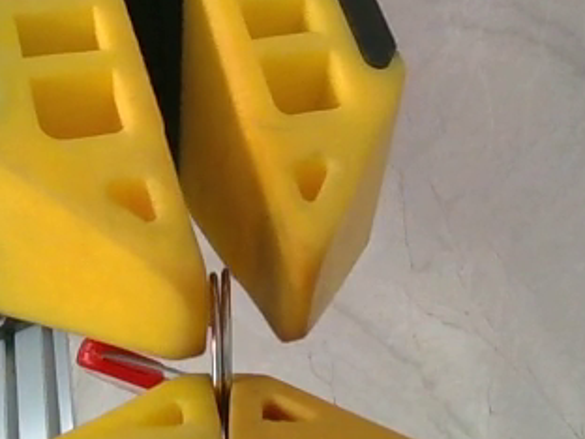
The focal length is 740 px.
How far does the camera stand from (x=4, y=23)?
0.300 ft

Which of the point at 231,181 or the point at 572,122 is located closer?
the point at 231,181

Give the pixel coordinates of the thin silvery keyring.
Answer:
(220, 340)

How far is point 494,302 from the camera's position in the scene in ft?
1.286

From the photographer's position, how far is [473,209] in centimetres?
41.9

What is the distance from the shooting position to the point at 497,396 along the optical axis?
371 millimetres

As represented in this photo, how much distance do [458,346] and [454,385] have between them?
20 mm

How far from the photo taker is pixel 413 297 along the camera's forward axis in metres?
0.407

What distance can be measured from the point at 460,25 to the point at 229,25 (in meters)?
0.407

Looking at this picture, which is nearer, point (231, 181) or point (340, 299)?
point (231, 181)

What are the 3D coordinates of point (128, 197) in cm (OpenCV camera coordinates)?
(-2.0, -0.3, 8.7)

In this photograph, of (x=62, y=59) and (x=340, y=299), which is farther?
(x=340, y=299)

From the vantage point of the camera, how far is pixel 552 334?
37.6 cm

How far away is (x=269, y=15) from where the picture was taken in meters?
0.107

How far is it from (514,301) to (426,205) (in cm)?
7.2

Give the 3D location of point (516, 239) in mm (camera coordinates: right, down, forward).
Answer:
(116, 9, 403)

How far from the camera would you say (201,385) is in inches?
3.50

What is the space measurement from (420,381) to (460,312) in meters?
0.041
